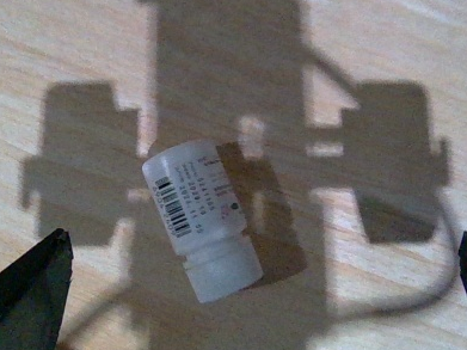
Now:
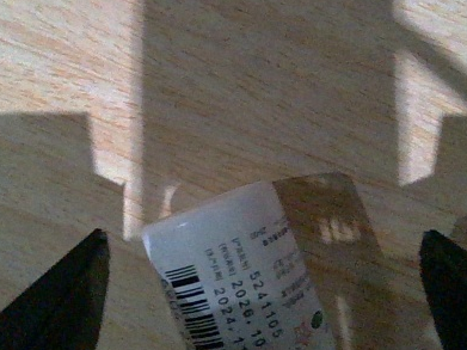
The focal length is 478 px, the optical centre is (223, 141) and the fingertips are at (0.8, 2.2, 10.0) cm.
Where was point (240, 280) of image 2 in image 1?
[193, 181]
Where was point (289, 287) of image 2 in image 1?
[219, 187]
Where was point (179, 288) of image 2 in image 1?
[162, 189]
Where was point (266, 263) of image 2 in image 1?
[206, 174]
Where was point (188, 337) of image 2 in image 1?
[167, 215]
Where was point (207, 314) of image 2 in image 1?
[176, 200]
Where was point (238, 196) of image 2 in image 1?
[192, 142]
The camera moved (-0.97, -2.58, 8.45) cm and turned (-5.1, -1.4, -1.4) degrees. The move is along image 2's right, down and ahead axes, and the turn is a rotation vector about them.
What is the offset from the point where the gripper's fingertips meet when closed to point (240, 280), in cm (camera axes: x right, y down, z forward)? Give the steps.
In image 1: (193, 181)
Lens distortion: small
With the camera's turn undone = (193, 181) rotated by (5.1, 1.4, 1.4) degrees = (204, 138)
Parallax in y = 138 - 280 = -142 px
Pixels from centre = 138 - 141 = -3 px
Depth = (focal length * move down - pixels from centre * move ahead) / parallax = (478 * (-2.58) - (-3) * 8.45) / (-142) = (-1233.24 - (-25.35)) / (-142) = -1207.89 / (-142) = 8.5 cm
Right of the camera = (x - centre x) * depth / focal length = (240 - 223) * 8.5 / 478 = 0.3 cm
Down from the camera = (y - centre y) * depth / focal length = (280 - 141) * 8.5 / 478 = 2.5 cm
From the fingertips = (right, down, depth) - fingertips = (0.3, 2.5, 8.5) - (0.8, 2.2, 10.0) = (-0.5, 0.3, -1.5) cm
Is that point where the fingertips would close? yes
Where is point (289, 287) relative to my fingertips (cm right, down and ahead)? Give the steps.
In image 1: (219, 187)
Lens distortion: small
With the camera's turn undone = (219, 187) rotated by (5.1, 1.4, 1.4) degrees = (230, 144)
Parallax in y = 144 - 287 = -143 px
Pixels from centre = 144 - 141 = 3 px
Depth = (focal length * move down - pixels from centre * move ahead) / parallax = (478 * (-2.58) - 3 * 8.45) / (-143) = (-1233.24 - 25.35) / (-143) = -1258.59 / (-143) = 8.8 cm
Right of the camera = (x - centre x) * depth / focal length = (289 - 223) * 8.8 / 478 = 1.2 cm
Down from the camera = (y - centre y) * depth / focal length = (287 - 141) * 8.8 / 478 = 2.7 cm
From the fingertips = (right, down, depth) - fingertips = (1.2, 2.7, 8.8) - (0.8, 2.2, 10.0) = (0.4, 0.5, -1.2) cm
Is that point where the fingertips would close? yes
